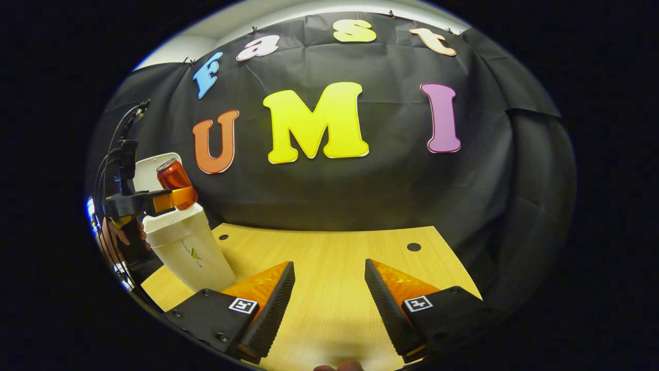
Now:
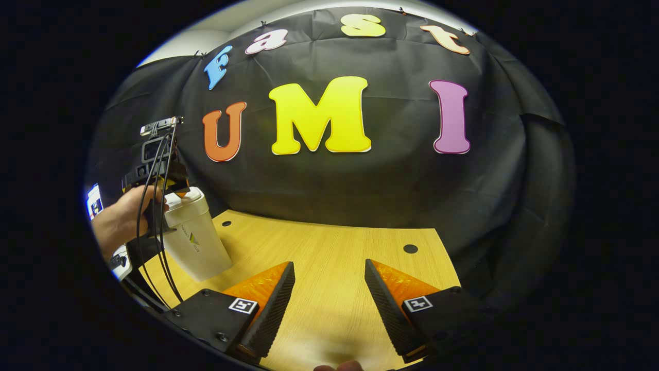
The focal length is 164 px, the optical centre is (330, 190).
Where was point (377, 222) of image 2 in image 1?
[377, 224]
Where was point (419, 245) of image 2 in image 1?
[422, 242]
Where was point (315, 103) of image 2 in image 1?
[311, 109]
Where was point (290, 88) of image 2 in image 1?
[285, 95]
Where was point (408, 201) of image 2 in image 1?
[406, 201]
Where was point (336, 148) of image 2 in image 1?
[334, 153]
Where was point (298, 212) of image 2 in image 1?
[298, 221]
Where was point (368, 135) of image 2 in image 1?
[365, 140]
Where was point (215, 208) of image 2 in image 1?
[210, 222]
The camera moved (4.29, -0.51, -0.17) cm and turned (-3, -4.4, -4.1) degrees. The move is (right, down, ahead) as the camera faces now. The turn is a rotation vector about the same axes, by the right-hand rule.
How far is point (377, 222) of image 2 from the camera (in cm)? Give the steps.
Same point in image 1: (377, 224)
Lens distortion: too large to triangulate
Depth ≈ 62.2 cm
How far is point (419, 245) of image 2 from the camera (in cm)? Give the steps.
Same point in image 1: (422, 242)
Lens distortion: too large to triangulate
Depth ≈ 49.8 cm
